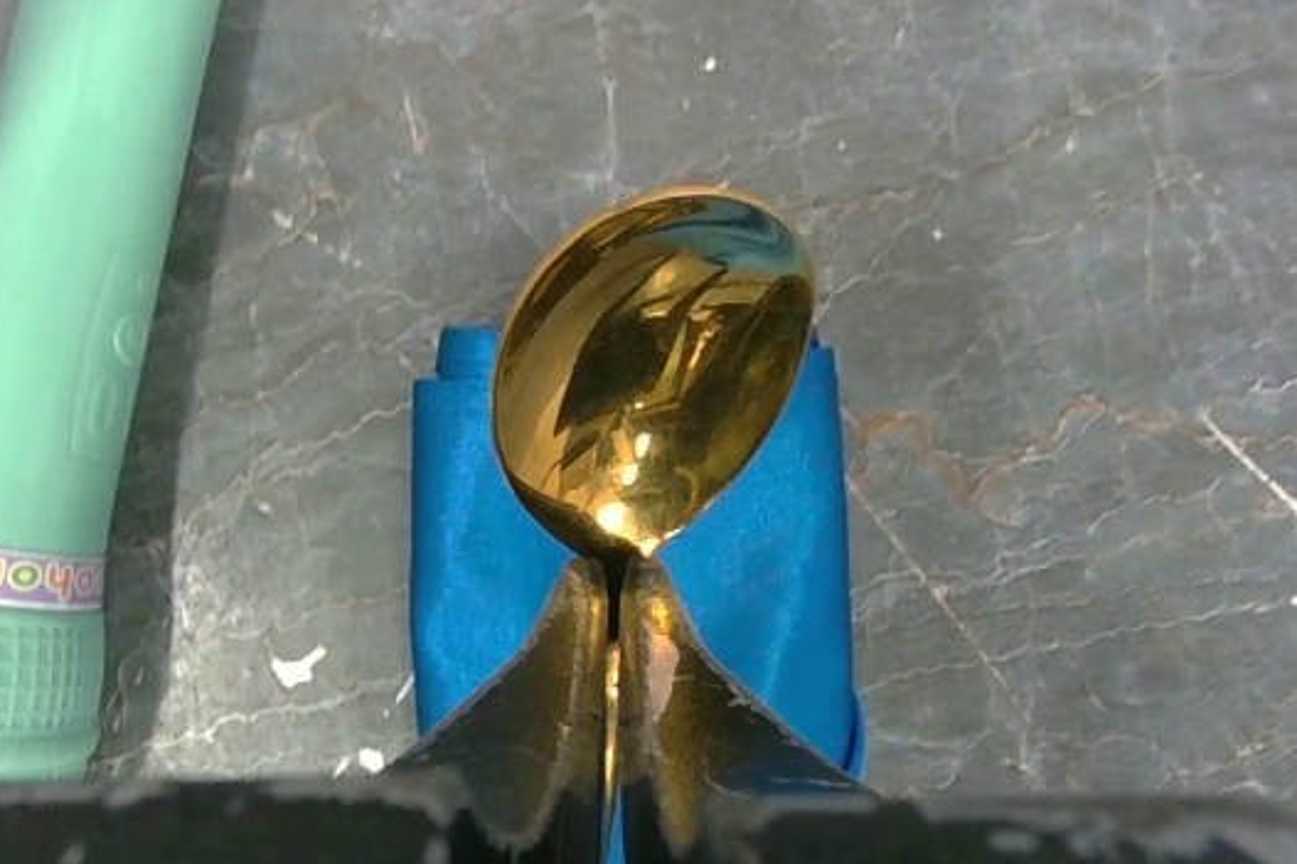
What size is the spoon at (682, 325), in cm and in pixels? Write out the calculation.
Physical span ≈ 4.7 cm
Opposite edges: (518, 490), (784, 224)
Span in pixels = √((784 - 518)² + (490 - 224)²) = 376 px
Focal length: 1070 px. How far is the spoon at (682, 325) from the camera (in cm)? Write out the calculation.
Distance = focal length × physical span / span in pixels = 1070 × 4.7 / 376 = 13.4 cm
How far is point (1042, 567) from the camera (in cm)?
24.0
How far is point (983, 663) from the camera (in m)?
0.237
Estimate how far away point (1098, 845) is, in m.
0.032
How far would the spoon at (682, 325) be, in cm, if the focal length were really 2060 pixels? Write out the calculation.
Distance = focal length × physical span / span in pixels = 2060 × 4.7 / 376 = 25.8 cm
